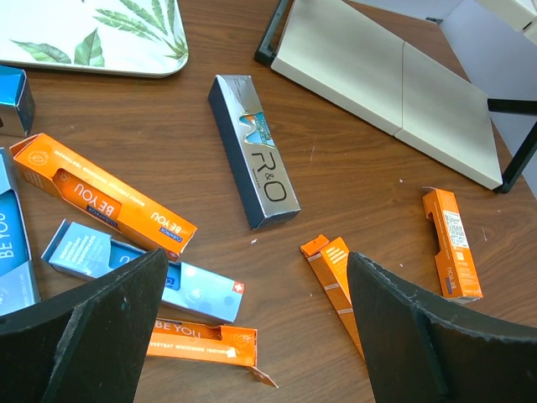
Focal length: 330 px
Should the camera pan left to bring the slanted light blue box seen at (85,252) to the centre of the shot? Return JSON.
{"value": "yes"}

If I poke the orange box seen at (459,281) on its right side, will it slide toward the centre of the photo? Return JSON.
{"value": "yes"}

